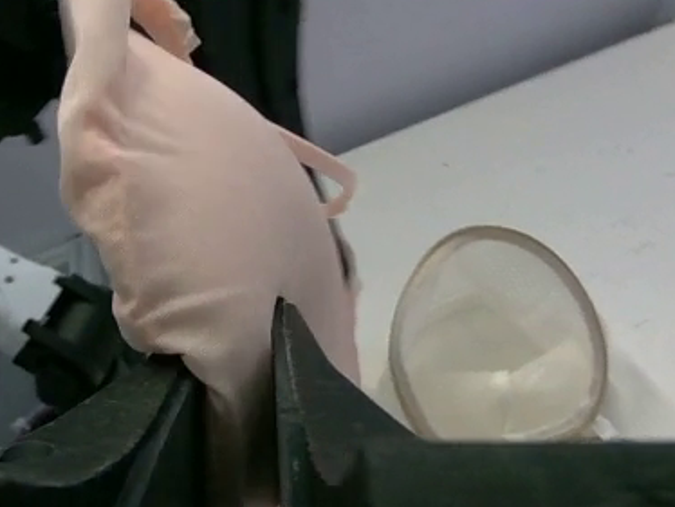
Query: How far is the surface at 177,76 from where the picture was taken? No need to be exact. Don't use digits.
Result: Five inches
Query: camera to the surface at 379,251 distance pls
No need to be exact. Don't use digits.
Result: Twenty-nine inches
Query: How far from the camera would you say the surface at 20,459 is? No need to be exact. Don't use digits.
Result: Three inches
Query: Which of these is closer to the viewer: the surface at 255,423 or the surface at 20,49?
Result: The surface at 255,423
